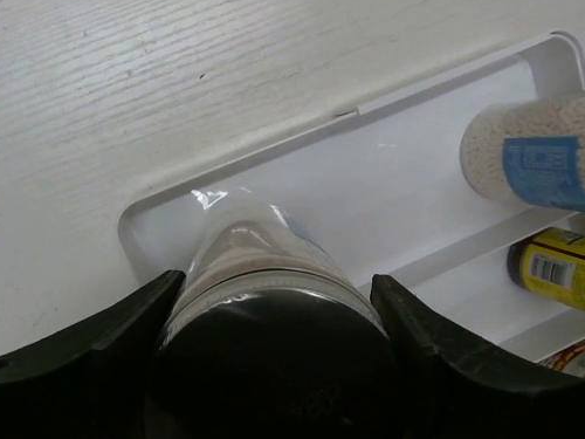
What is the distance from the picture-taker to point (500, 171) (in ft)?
0.829

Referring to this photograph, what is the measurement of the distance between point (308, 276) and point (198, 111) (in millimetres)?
172

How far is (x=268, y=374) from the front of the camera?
93mm

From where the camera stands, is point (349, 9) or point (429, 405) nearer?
point (429, 405)

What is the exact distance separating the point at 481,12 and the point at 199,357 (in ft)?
0.904

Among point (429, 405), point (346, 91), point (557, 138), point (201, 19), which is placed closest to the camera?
point (429, 405)

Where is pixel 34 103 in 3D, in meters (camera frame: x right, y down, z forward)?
(-0.131, -0.059, 0.234)

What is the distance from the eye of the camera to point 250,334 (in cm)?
9.4

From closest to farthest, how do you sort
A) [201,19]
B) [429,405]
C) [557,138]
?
[429,405] < [557,138] < [201,19]

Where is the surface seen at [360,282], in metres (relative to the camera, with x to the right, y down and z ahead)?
(0.042, 0.039, 0.282)

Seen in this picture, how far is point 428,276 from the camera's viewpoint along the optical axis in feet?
0.952

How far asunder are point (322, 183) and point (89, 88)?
13.4 centimetres

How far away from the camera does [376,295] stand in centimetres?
13.5

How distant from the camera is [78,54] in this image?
0.235 metres

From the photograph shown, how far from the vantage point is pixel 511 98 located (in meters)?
0.287

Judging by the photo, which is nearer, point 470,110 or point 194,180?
point 194,180

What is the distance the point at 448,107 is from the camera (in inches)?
10.97

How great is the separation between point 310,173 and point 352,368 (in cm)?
18.0

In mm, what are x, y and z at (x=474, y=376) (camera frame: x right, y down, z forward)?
(27, 23, 66)

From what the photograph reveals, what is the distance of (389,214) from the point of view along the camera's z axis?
28.1 centimetres

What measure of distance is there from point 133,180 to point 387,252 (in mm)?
154

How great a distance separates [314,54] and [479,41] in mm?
105

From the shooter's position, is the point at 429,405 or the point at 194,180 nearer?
the point at 429,405
